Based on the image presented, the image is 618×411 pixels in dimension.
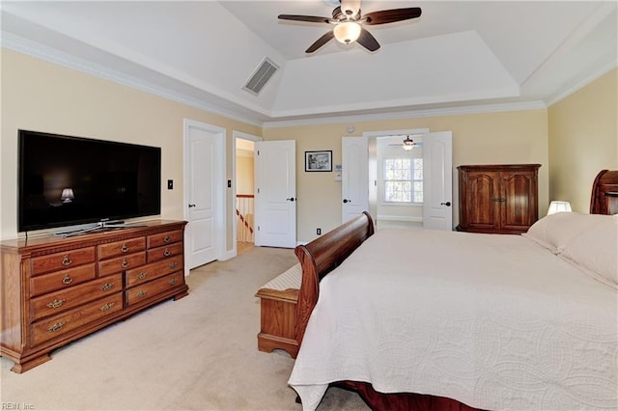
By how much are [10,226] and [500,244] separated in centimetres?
394

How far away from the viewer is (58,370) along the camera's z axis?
83.3 inches

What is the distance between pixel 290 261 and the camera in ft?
16.5

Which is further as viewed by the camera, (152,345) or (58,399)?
(152,345)

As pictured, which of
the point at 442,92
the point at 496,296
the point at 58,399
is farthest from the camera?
the point at 442,92

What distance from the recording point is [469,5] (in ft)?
10.6

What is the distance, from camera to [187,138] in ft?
14.3

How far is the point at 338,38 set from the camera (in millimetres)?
2643

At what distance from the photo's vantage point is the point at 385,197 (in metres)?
9.95

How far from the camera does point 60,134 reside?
9.07ft

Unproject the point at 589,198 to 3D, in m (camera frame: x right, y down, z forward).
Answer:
(3.18, -0.08, 3.58)

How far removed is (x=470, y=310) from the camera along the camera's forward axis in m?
1.44

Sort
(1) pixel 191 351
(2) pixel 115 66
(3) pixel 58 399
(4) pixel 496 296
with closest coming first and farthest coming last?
(4) pixel 496 296
(3) pixel 58 399
(1) pixel 191 351
(2) pixel 115 66

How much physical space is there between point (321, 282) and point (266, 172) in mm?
4627

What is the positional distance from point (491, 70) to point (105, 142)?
15.5ft

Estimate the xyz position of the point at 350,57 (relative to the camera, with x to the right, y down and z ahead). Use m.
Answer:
(0.58, -2.11, 4.50)

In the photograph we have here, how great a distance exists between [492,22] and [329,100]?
2508 millimetres

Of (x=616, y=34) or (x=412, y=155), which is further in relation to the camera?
(x=412, y=155)

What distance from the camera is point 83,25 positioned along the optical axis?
2674 millimetres

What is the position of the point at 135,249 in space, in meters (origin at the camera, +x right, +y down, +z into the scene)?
(-1.61, 0.41, 2.93)

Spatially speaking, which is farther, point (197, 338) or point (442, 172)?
point (442, 172)

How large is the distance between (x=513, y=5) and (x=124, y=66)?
151 inches

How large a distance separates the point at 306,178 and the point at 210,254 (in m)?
2.32
